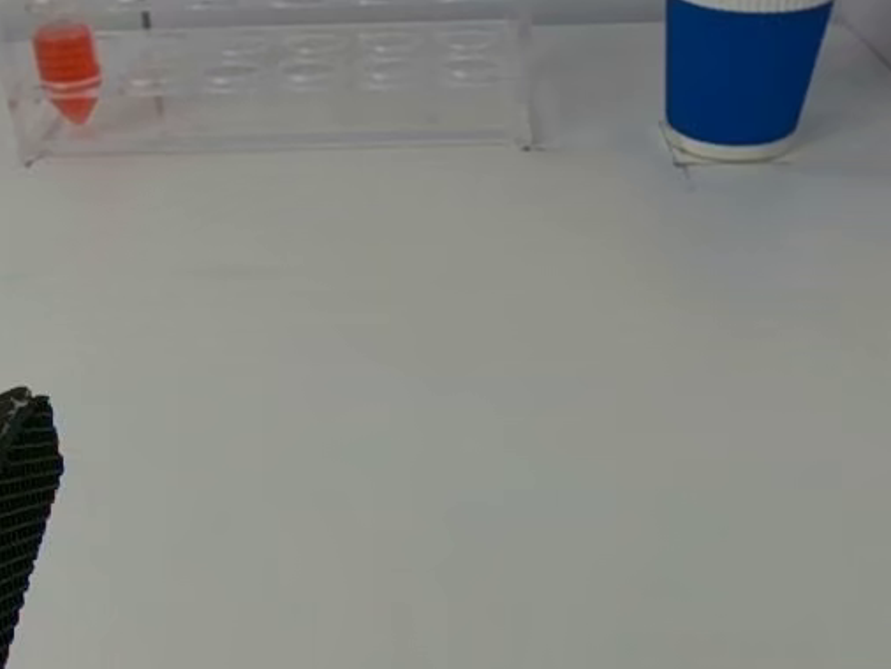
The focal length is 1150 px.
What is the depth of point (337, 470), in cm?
34.3
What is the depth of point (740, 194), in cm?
47.9
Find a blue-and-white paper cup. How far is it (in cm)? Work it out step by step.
Location: (747, 0)
Edges: (666, 33), (824, 33)
Size in pixels = 824 - 666 = 158 px
Real size ≈ 6.4 cm
Distance from the camera = focal length · real size / size in pixels = 1150 · 6.4 / 158 = 46.6 cm
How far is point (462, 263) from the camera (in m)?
0.439
